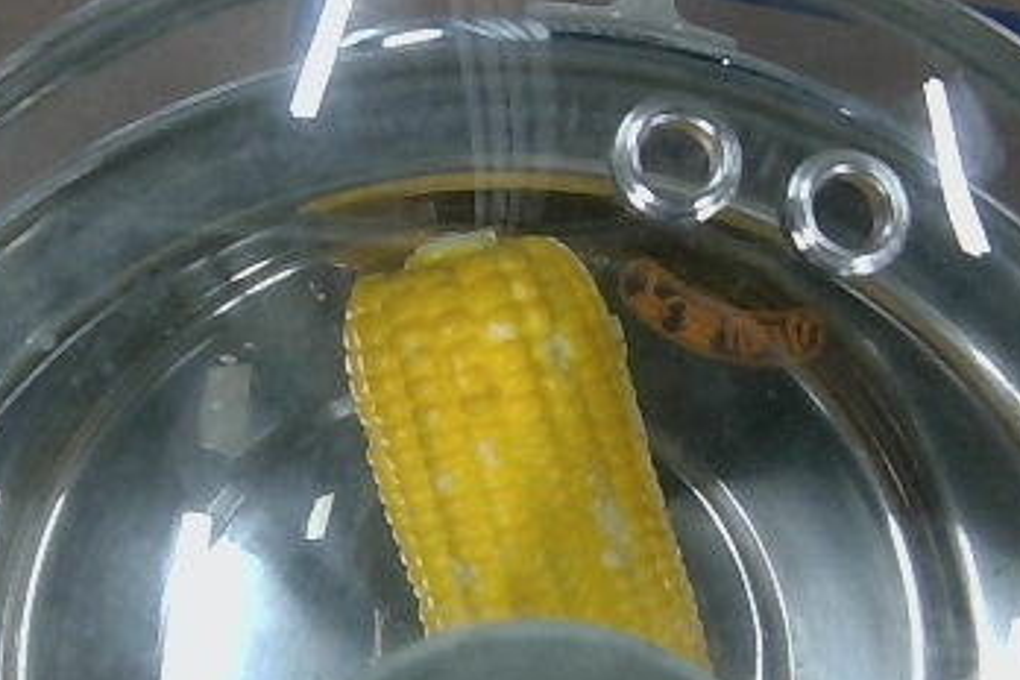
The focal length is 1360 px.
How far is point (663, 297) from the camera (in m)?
0.263
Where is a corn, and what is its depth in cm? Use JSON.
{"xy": [490, 376], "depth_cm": 23.1}
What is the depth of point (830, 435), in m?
0.266
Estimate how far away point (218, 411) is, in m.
0.273
